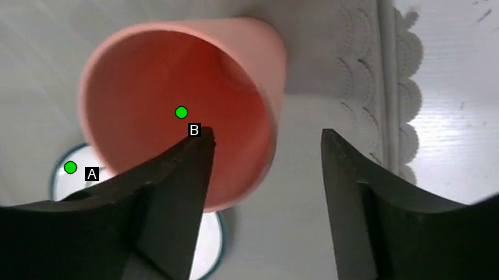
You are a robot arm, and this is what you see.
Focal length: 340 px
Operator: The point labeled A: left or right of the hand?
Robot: left
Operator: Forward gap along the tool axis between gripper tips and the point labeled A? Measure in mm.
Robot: 66
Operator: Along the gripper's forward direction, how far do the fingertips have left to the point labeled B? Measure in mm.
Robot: 40
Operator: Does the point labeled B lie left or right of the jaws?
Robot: left
